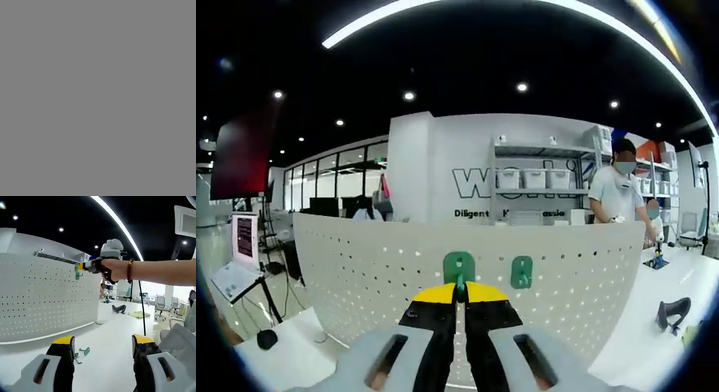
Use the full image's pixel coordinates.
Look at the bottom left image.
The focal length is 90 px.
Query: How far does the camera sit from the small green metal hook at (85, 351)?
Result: Roughly 27.2 centimetres from the viewpoint.
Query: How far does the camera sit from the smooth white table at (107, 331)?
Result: Roughly 49.7 centimetres from the viewpoint.
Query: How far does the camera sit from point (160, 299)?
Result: Roughly 307.9 centimetres from the viewpoint.
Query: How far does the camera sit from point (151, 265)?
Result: Roughly 17.7 centimetres from the viewpoint.
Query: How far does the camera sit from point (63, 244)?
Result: Roughly 270.0 centimetres from the viewpoint.
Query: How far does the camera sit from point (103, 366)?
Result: Roughly 21.7 centimetres from the viewpoint.
